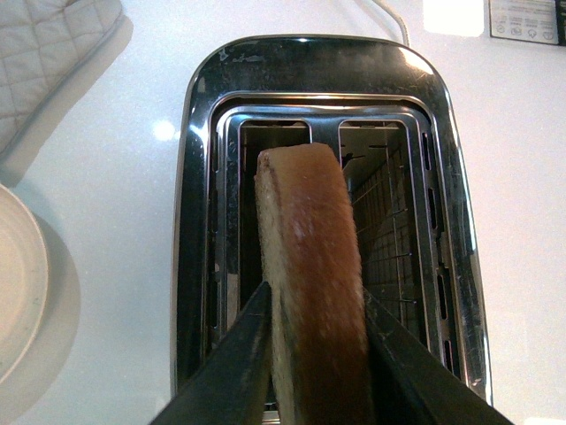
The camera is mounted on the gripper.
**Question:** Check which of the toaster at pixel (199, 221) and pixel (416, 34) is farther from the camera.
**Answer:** Pixel (416, 34)

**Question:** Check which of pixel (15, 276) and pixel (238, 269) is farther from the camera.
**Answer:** Pixel (15, 276)

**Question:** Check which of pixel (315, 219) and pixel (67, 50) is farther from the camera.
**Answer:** Pixel (67, 50)

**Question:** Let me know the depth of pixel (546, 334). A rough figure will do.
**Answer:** 37 cm

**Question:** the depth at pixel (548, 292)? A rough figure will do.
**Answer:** 38 cm

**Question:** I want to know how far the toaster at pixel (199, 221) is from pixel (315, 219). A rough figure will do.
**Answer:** 10 cm

